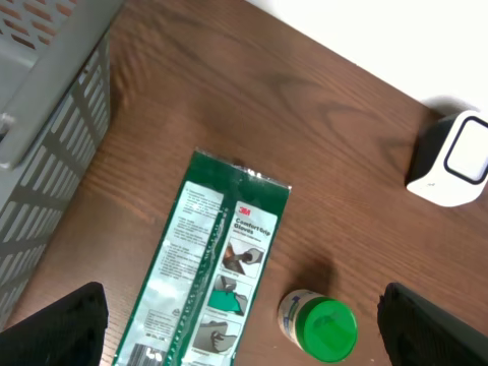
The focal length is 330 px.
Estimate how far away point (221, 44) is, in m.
0.473
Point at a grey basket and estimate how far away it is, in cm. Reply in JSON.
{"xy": [53, 87], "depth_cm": 14.4}
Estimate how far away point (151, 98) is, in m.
0.435
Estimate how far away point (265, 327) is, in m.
0.424
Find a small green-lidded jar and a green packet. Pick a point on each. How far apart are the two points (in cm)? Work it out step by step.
Small green-lidded jar: pixel (317, 323), depth ~ 35.8 cm
Green packet: pixel (184, 329), depth ~ 38.5 cm
Difference across the image ~ 15.1 cm
Depth difference = 38.5 - 35.8 = 2.7 cm
Distance = sqrt(difference across the image**2 + depth difference**2) = sqrt(15.1**2 + 2.7**2) = 15.3 cm
